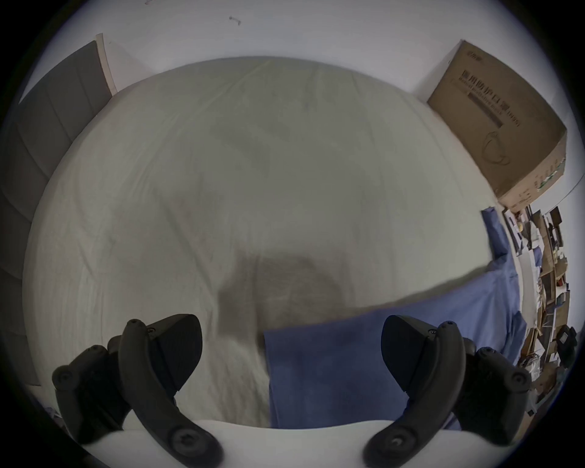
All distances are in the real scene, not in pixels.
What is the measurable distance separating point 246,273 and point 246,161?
11.1 centimetres

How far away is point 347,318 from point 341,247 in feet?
0.186

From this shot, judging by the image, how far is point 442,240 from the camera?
16.3 cm

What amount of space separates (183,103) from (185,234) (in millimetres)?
269

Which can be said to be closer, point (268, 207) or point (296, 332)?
point (296, 332)

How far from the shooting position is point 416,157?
0.224 metres

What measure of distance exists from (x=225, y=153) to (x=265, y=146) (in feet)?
0.145

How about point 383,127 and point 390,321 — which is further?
point 383,127

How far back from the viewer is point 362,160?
19.0 centimetres

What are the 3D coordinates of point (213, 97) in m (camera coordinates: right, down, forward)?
(-0.138, -0.241, 0.218)

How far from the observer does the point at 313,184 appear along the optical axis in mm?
161

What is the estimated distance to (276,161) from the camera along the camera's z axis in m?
0.167

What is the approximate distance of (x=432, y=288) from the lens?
13.6 cm

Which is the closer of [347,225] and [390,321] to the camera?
[390,321]

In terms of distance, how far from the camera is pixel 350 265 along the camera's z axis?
13.4cm

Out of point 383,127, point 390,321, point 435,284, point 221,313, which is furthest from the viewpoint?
point 383,127

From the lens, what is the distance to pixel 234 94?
0.739ft

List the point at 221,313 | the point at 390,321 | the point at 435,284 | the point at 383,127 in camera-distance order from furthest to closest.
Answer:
the point at 383,127
the point at 435,284
the point at 221,313
the point at 390,321

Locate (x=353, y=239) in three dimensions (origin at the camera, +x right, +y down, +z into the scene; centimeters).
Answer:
(5.2, 0.4, 14.4)

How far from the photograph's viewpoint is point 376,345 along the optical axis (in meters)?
0.108

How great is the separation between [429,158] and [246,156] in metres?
0.316

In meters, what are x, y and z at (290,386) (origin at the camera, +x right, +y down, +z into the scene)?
(-0.002, 0.106, 0.090)

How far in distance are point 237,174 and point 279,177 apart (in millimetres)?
41
